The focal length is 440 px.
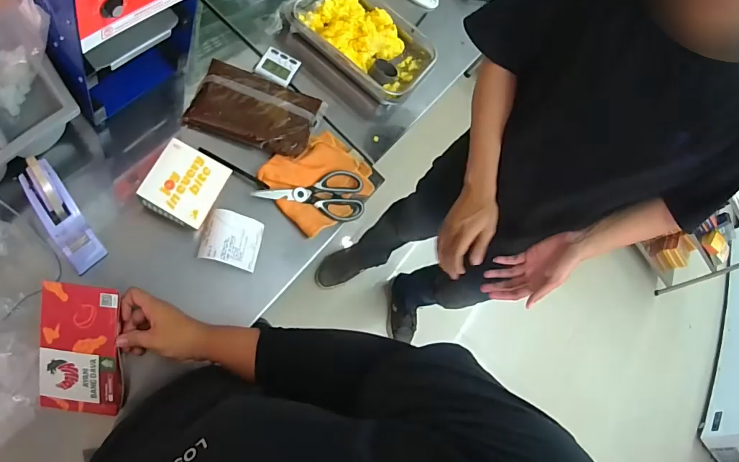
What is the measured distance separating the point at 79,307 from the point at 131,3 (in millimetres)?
397

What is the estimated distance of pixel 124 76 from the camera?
574 mm

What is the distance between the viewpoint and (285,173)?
28.37 inches

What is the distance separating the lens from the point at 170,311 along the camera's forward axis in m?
0.539

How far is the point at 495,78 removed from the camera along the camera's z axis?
2.444ft

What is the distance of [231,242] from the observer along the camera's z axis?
632 millimetres

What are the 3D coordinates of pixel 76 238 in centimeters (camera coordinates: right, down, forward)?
(-39.7, 2.3, 50.6)

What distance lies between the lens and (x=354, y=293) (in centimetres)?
161.6

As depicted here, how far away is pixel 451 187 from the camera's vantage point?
1.015m

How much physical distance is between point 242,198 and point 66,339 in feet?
1.165

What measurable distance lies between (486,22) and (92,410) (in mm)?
849

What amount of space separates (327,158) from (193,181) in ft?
0.806

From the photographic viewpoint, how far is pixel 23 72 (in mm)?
521

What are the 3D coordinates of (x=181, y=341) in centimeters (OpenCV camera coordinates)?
(-23.7, 14.9, 51.7)

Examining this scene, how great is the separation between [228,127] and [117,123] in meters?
0.209

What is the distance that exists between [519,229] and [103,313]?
26.63 inches

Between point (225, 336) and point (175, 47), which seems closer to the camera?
point (225, 336)

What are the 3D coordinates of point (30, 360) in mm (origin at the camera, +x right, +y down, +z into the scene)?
(-435, 190, 435)

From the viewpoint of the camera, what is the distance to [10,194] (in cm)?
53.2
